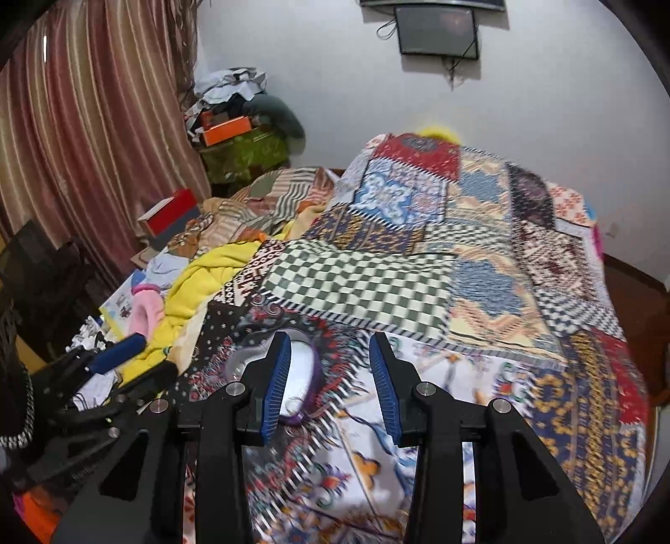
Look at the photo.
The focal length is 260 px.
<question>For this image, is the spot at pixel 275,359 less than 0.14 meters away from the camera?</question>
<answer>Yep.</answer>
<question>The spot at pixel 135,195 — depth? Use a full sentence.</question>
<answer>The distance from the camera to the spot at pixel 135,195 is 1.277 meters.</answer>
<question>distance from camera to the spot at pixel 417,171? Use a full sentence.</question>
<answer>The distance between the lens and the spot at pixel 417,171 is 0.592 meters.</answer>
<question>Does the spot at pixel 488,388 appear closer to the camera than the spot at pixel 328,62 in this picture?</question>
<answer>Yep.</answer>
